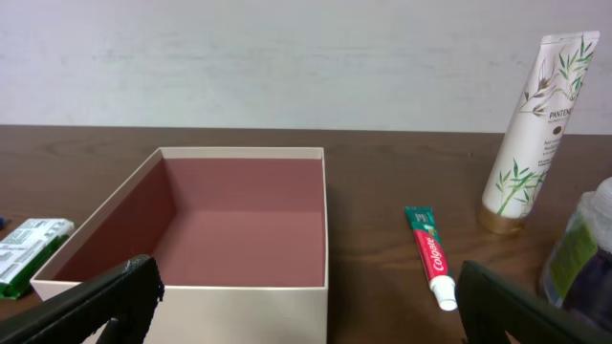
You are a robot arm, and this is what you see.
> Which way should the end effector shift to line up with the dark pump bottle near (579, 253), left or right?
Right
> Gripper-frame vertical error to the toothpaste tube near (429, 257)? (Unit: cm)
Down: 13.1 centimetres
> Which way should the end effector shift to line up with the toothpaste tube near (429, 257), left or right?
Right
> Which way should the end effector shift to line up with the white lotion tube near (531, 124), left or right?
Right
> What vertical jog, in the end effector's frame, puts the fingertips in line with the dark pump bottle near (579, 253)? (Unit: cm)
Down: 8.3 centimetres
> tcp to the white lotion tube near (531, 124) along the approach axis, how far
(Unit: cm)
21.0 centimetres
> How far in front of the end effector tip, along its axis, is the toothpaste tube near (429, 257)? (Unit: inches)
6.6 inches
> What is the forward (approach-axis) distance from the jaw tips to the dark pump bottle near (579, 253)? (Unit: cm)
11.5 centimetres
